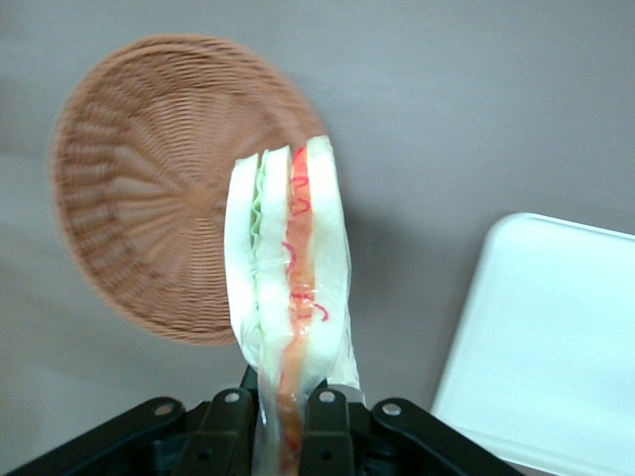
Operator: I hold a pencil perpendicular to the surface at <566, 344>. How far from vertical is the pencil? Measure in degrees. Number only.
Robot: 0
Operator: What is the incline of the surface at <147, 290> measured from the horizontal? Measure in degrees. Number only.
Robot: 52
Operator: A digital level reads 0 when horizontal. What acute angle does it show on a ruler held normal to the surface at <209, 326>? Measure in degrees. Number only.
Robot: 32
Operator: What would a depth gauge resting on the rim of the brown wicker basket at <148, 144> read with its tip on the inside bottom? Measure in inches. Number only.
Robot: 1.8
